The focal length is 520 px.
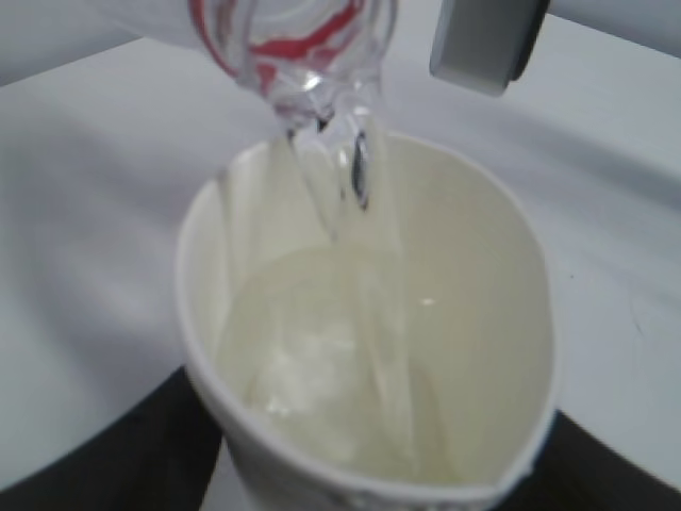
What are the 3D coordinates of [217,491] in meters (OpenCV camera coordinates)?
(-0.049, 0.101, 0.210)

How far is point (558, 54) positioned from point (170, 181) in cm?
43.5

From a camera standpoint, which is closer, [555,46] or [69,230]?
[69,230]

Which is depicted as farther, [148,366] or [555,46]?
[555,46]

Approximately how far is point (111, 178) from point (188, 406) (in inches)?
11.57

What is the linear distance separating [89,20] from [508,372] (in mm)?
482

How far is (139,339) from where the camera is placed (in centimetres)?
26.1

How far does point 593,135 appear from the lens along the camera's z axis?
444mm

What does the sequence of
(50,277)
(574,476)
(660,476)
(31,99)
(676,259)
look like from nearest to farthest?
(574,476) → (660,476) → (50,277) → (676,259) → (31,99)

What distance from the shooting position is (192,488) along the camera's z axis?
98 mm

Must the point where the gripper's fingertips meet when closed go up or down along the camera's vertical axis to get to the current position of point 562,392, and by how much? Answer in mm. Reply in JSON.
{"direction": "down", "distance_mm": 44}

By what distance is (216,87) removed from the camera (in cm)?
45.1

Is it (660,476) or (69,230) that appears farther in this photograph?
(69,230)

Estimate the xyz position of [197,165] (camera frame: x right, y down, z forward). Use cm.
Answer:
(-10.1, -5.1, 36.9)

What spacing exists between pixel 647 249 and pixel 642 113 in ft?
0.651

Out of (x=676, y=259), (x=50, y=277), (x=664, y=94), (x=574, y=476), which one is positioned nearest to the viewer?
(x=574, y=476)

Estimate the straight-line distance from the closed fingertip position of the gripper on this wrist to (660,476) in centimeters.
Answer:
19.2

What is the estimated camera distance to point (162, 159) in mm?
371

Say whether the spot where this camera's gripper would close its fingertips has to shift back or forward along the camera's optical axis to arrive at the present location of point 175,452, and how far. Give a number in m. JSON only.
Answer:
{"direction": "back", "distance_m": 0.032}

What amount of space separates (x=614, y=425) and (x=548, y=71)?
0.389 meters

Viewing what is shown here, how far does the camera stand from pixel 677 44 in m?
0.604

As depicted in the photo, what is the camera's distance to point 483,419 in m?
0.107

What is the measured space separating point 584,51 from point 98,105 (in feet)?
1.619

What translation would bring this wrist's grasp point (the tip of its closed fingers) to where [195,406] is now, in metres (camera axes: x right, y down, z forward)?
(-0.029, -0.001, -0.024)

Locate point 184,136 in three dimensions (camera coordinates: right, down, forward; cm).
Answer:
(-11.7, -7.6, 39.3)

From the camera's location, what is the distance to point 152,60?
477 millimetres

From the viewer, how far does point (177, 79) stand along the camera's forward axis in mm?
456
